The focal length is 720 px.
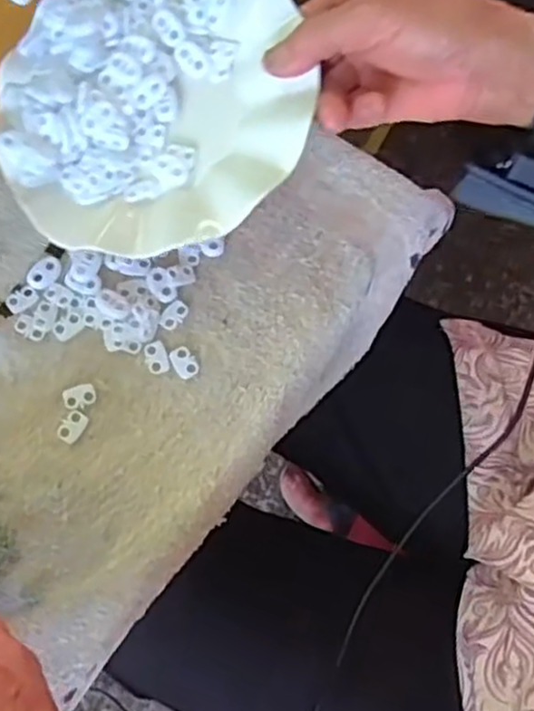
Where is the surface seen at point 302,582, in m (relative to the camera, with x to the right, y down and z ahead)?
(0.020, 0.148, 0.484)

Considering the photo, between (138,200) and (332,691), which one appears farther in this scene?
(332,691)

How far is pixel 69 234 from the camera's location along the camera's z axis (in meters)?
0.395

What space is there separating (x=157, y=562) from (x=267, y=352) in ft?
0.437

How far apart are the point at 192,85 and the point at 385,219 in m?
0.141

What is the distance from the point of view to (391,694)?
17.86 inches

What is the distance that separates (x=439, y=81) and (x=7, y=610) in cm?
35.2

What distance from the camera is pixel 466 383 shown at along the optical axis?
0.505 meters

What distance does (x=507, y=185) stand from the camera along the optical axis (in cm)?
40.3

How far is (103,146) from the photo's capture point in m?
0.408

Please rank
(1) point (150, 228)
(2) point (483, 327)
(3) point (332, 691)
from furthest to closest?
(2) point (483, 327)
(3) point (332, 691)
(1) point (150, 228)

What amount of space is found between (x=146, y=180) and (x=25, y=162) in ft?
0.228

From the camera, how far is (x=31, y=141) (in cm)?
39.3

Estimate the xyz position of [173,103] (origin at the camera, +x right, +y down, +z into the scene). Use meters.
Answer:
(-0.056, -0.146, 0.413)

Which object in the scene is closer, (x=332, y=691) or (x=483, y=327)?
(x=332, y=691)

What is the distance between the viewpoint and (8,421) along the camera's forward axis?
396 millimetres

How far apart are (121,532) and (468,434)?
0.792ft

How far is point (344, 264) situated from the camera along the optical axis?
0.447 m

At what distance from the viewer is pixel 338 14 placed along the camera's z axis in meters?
0.371

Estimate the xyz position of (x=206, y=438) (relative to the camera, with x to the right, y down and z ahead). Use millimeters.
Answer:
(-37, 47, 411)

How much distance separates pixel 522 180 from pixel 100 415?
0.260 metres

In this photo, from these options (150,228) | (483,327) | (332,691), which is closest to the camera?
(150,228)
